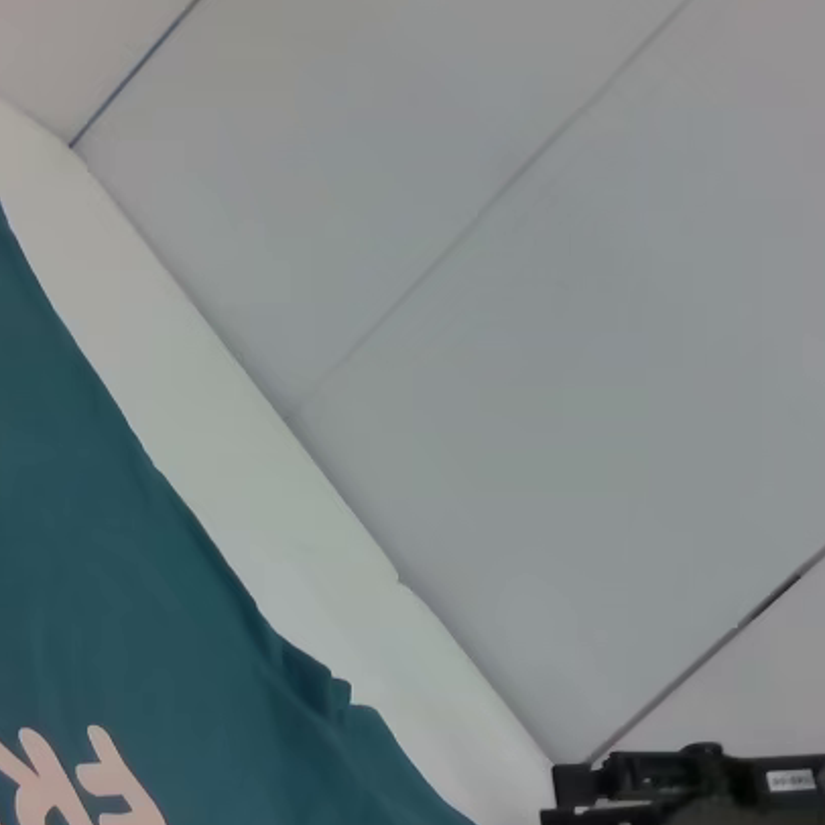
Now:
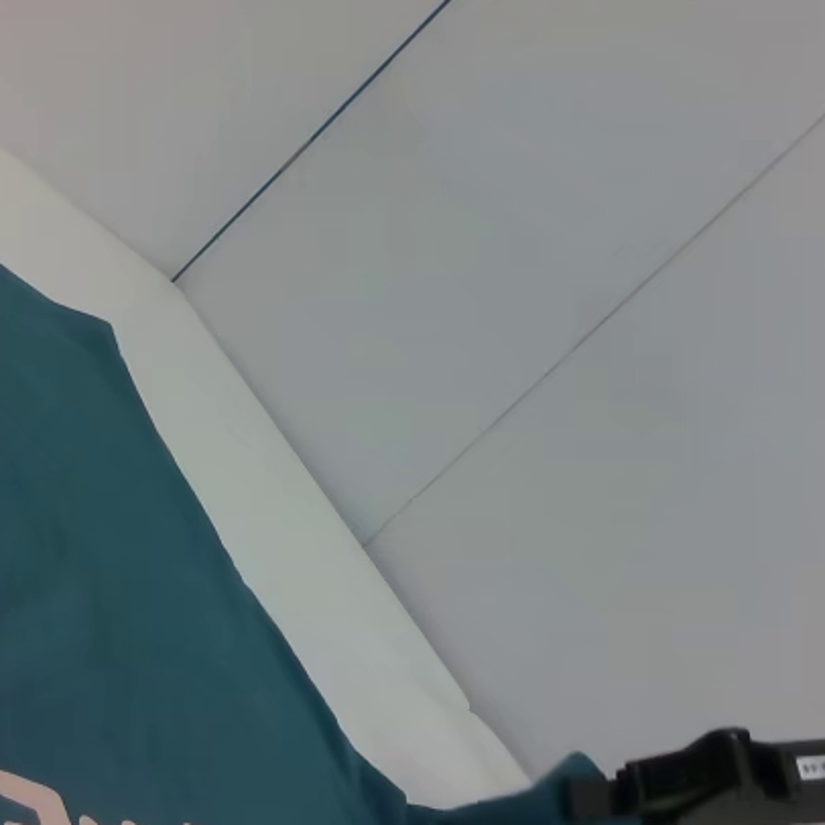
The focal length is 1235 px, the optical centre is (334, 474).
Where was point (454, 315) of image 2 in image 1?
[367, 174]
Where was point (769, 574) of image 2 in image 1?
[691, 428]
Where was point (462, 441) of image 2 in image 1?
[381, 307]
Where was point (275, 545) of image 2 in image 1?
[189, 424]
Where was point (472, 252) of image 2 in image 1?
[384, 106]
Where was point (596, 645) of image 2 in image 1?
[521, 508]
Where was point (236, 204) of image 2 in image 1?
[133, 61]
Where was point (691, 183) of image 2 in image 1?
[608, 23]
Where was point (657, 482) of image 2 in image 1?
[579, 340]
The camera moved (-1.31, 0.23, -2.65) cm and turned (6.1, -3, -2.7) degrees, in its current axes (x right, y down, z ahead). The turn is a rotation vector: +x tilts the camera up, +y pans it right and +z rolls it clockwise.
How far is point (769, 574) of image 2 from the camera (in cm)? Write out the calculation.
In image 1: (691, 428)
Lens distortion: small
Without the rotation = (691, 428) rotated by (-6.1, 3, 2.7) degrees = (762, 579)
Parallax in x = 762 − 769 = -7 px, too small to triangulate
Estimated depth ≈ 92.3 cm
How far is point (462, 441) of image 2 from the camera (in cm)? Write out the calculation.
In image 1: (381, 307)
Lens distortion: small
Without the rotation = (381, 307) rotated by (-6.1, 3, 2.7) degrees = (450, 443)
Parallax in x = 450 − 462 = -12 px
Pixels from centre = 450 − 334 = 116 px
Depth = (focal length × move right − pixels from centre × move ahead) / parallax = (1235 × (-1.31) − 116 × (-2.65)) / (-12) = (-1617.85 − (-307.4)) / (-12) = -1310.45 / (-12) = 109.2 cm
